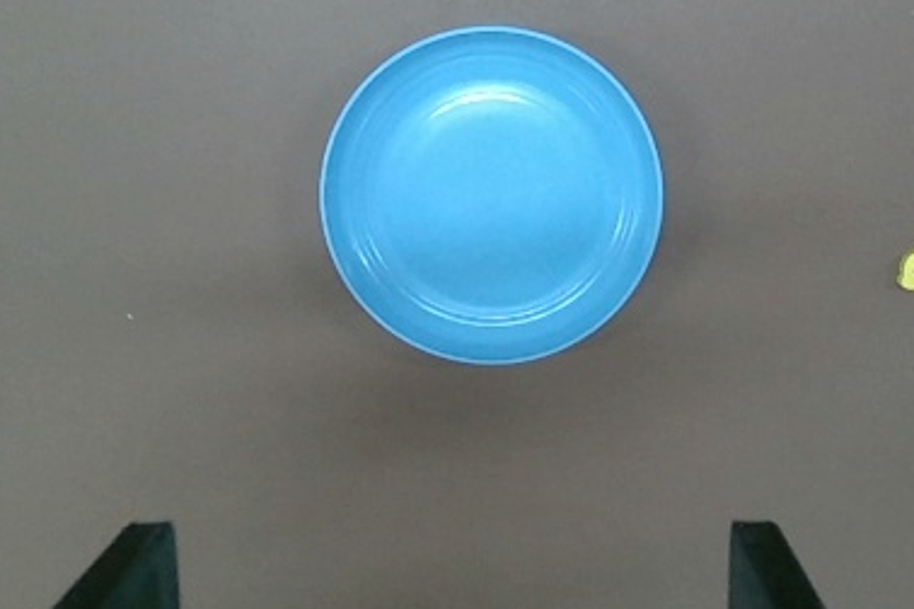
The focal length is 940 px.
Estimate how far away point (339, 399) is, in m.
0.579
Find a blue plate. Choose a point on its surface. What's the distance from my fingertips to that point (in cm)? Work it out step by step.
Where the fingertips would meet: at (456, 543), depth ~ 16.4 cm
Blue plate: at (492, 194), depth ~ 55.9 cm
Forward = object depth - fingertip depth = 55.9 - 16.4 = 39.5 cm
Right of the fingertips ~ -0.3 cm
Down from the fingertips ~ -5.9 cm
Distance = sqrt(forward**2 + right**2 + down**2) = sqrt(39.5**2 + (-0.3)**2 + (-5.9)**2) = 39.9 cm
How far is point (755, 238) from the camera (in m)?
0.573
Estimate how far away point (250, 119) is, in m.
0.553
